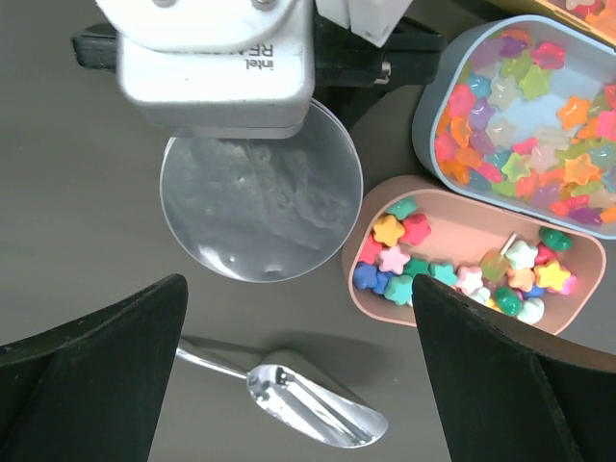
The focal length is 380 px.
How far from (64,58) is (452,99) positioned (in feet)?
0.781

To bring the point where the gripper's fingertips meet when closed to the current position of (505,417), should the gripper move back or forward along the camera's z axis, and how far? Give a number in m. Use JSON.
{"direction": "back", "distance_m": 0.067}

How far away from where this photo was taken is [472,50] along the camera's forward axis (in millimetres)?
204

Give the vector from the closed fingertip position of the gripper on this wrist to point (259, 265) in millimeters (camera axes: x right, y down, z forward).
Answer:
(-18, -6, 22)

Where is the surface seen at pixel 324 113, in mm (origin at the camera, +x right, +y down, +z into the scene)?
(7, -47, 145)

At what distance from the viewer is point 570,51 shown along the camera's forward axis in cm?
23.1

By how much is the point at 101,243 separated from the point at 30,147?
0.075 m

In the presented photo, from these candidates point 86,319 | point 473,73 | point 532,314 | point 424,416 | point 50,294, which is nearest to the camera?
point 86,319

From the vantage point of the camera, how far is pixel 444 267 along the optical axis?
0.293 meters

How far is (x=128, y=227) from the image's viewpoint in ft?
0.873

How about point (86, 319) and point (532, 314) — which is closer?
point (86, 319)

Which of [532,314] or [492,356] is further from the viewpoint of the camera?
[532,314]

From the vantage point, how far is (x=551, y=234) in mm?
290

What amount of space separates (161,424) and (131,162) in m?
0.249

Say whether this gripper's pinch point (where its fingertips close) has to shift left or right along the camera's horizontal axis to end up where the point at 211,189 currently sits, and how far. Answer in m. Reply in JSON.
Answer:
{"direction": "left", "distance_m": 0.036}

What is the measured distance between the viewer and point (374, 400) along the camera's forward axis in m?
0.366

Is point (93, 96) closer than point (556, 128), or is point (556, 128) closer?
point (93, 96)

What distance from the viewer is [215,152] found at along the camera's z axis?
14.7 centimetres

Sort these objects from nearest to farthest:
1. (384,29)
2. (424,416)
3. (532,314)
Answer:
1. (384,29)
2. (532,314)
3. (424,416)

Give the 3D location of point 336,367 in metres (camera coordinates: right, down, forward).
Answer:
(0.026, 0.121, 0.342)

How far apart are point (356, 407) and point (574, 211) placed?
0.221m

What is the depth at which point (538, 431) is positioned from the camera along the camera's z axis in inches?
2.79

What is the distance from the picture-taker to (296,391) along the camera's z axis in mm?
306

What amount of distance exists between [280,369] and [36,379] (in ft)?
0.816

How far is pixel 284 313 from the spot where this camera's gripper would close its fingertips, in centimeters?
16.8

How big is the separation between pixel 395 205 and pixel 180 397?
0.830 ft

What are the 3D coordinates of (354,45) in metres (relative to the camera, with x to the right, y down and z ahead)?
(0.011, -0.043, 0.085)
